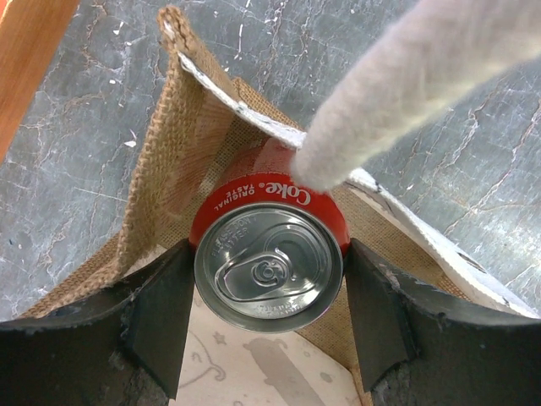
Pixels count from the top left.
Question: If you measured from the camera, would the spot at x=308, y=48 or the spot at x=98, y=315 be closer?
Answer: Closer: the spot at x=98, y=315

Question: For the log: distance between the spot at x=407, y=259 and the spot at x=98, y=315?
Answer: Looks like 23 centimeters.

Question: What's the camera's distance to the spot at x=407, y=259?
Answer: About 25 centimeters.

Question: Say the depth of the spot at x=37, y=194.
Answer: 24 centimeters.

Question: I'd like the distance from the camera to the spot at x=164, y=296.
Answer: 10 centimeters.

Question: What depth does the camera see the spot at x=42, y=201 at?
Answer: 24 centimeters or so.

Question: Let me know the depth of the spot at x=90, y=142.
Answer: About 23 centimeters.

